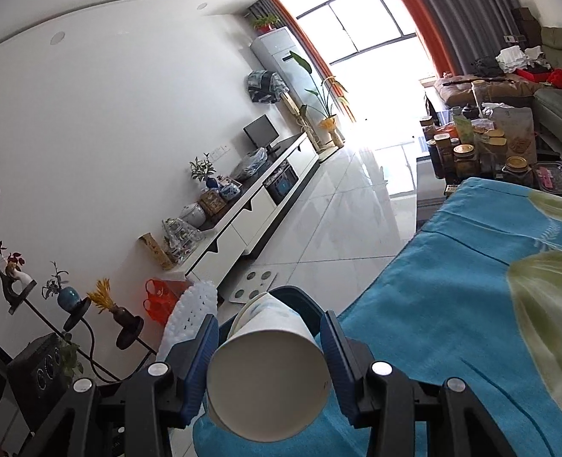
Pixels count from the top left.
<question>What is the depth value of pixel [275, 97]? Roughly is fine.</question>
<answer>278cm</answer>
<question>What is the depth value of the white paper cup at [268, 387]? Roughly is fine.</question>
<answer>8cm</answer>
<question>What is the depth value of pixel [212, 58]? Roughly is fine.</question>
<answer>234cm</answer>
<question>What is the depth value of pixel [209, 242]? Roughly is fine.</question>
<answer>166cm</answer>
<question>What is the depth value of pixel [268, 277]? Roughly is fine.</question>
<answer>167cm</answer>
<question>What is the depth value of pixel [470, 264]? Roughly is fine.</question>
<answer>19cm</answer>
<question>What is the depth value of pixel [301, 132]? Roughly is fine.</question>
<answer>289cm</answer>
